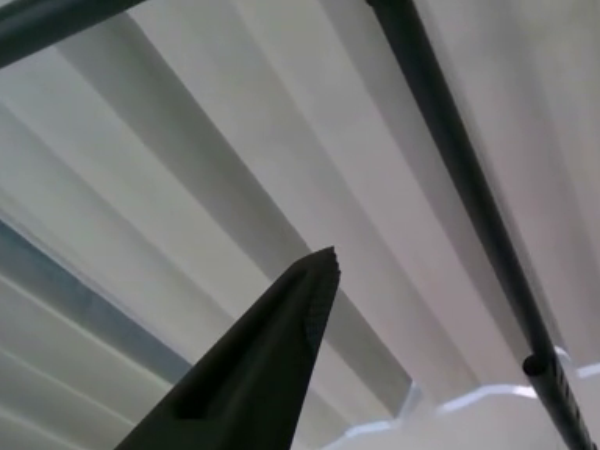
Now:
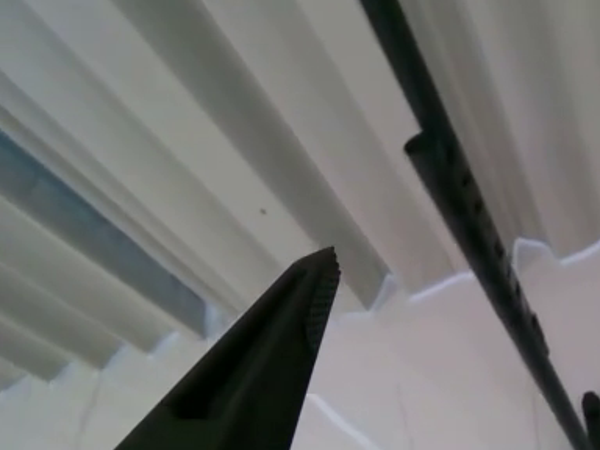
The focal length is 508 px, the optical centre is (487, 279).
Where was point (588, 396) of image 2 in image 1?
out of view
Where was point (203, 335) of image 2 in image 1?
hidden
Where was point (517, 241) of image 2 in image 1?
hidden
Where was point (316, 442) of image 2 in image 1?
out of view
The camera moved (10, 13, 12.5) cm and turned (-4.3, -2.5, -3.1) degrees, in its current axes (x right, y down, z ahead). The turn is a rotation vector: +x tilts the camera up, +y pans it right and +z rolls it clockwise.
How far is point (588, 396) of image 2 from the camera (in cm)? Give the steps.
Match in image 1: out of view, so can't triangulate
Depth by eye ≈ 94.4 cm
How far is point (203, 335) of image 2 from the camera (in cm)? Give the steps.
Match in image 1: hidden, so can't triangulate
Depth by eye ≈ 139.9 cm
